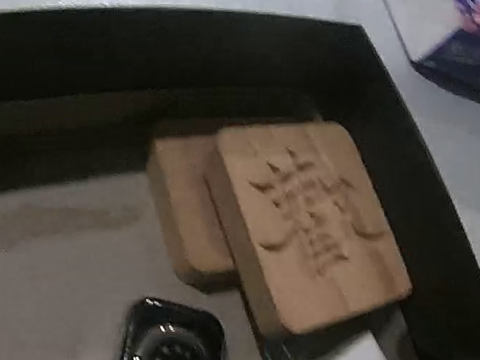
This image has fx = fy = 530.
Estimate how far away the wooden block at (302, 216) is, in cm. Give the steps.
True size ≈ 7.5 cm
Endpoints: (271, 125), (338, 320)
Size in pixels = sqrt((338 - 271)^2 + (320 - 125)^2) = 206 px
Depth = focal length * true size / size in pixels = 530 * 7.5 / 206 = 19.3 cm
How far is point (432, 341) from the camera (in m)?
0.191
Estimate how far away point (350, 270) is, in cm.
18.5
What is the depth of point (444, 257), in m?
0.181
